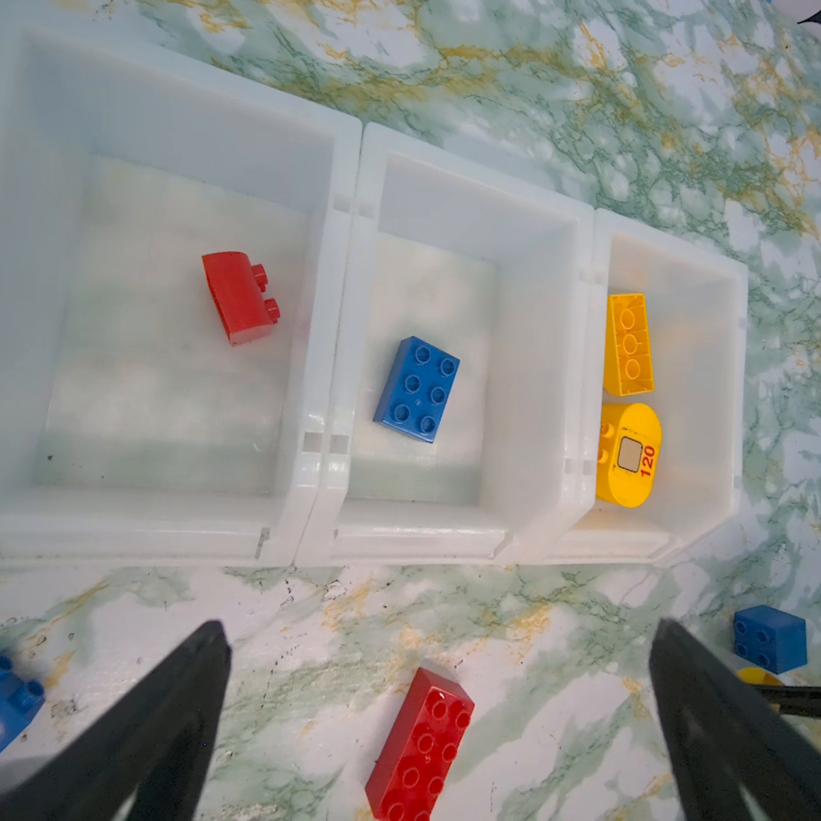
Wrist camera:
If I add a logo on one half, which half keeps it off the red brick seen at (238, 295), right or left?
Right
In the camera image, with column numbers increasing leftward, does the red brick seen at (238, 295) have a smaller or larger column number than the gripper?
Larger
